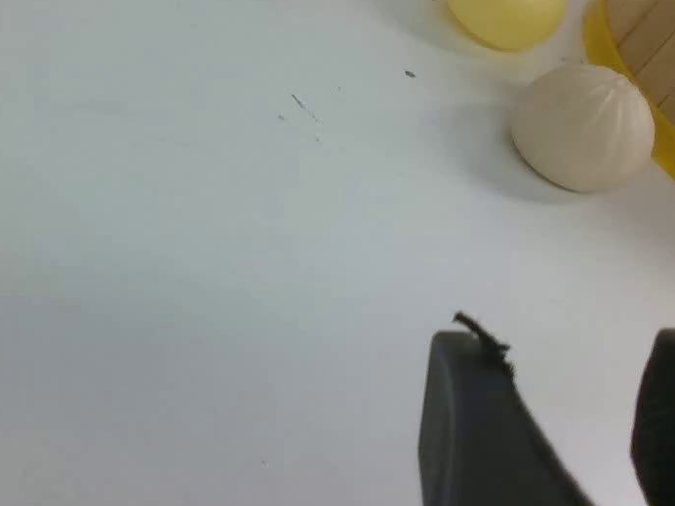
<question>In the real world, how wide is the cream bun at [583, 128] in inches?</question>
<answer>1.8</answer>
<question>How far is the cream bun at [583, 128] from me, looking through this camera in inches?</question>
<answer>12.5</answer>
